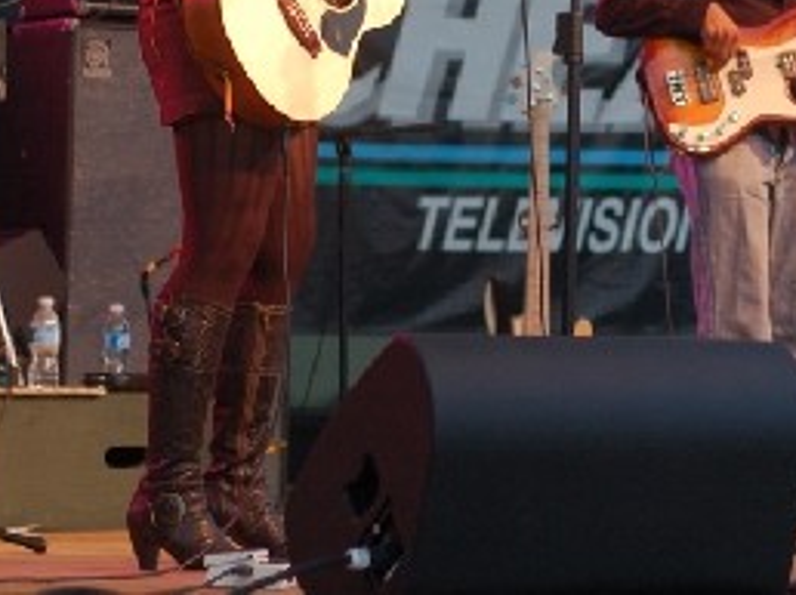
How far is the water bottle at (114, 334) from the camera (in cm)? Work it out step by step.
Opposite edges: (117, 302), (115, 376)
Actual span ≈ 19.9 cm
Apparent span = √((117 - 115)² + (376 - 302)²) = 74 px
Focal length ≈ 3430 px
Depth = focal length × actual span / apparent span = 3430 × 19.9 / 74 = 922.4 cm
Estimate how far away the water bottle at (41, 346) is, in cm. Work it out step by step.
Opposite edges: (45, 294), (42, 386)
Actual span ≈ 24.5 cm
Apparent span = √((45 - 42)² + (386 - 294)²) = 92 px
Depth = focal length × actual span / apparent span = 3430 × 24.5 / 92 = 913.4 cm
